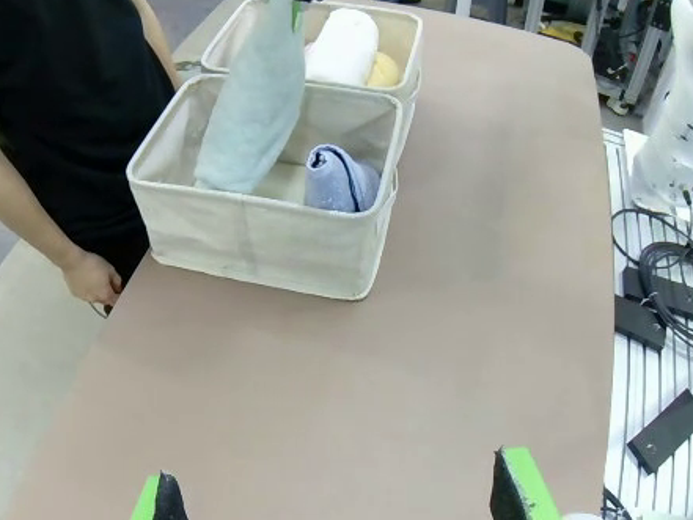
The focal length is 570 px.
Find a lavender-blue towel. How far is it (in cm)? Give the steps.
Position in the image: (341, 179)
Endpoints: (337, 211), (346, 152)
Size in pixels = √((346 − 337)² + (211 − 152)²) = 60 px
True size ≈ 6.1 cm
Depth = focal length × true size / size in pixels = 570 × 6.1 / 60 = 58.0 cm
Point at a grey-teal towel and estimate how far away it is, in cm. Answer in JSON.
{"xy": [256, 95], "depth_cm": 55.3}
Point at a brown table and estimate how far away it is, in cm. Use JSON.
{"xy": [406, 402], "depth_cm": 59.1}
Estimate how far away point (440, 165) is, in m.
0.778
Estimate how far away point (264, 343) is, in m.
0.638
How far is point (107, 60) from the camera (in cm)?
72.1
